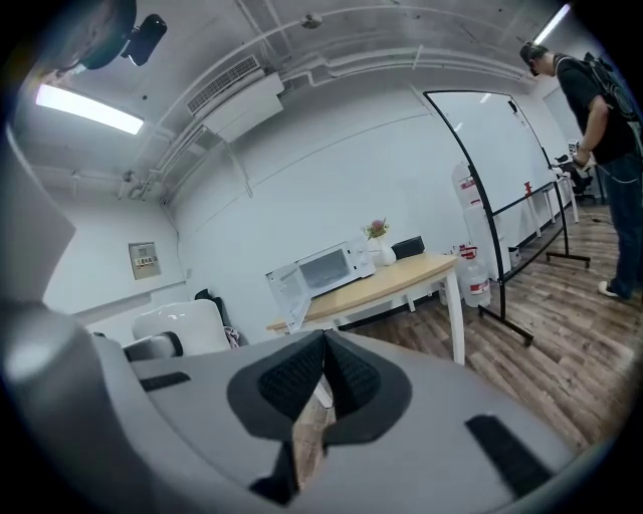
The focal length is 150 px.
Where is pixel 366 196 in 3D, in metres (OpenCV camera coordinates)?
(0.468, -0.674, 1.599)

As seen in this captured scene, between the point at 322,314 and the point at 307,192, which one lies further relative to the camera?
the point at 307,192

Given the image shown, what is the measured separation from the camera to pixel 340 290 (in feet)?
2.900

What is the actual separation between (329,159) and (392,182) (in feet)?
2.588

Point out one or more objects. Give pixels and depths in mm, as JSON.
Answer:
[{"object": "microwave", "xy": [331, 270], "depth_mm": 960}]

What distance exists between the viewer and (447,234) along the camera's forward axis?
4.772ft

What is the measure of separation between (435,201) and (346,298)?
1.602 metres

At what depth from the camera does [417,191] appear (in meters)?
1.480

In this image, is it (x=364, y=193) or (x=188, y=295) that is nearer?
(x=364, y=193)

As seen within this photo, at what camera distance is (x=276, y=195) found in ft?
5.865

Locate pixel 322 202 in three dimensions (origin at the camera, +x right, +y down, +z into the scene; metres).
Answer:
(-0.028, -0.627, 1.695)

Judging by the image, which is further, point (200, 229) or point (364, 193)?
point (200, 229)

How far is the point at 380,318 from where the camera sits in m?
1.652

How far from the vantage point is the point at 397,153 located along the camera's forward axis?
1.473m

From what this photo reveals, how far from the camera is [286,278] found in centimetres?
66.5

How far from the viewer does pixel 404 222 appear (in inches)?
60.88

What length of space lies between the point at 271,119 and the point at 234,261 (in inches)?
85.24

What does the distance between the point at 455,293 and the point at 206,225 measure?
300.0 cm
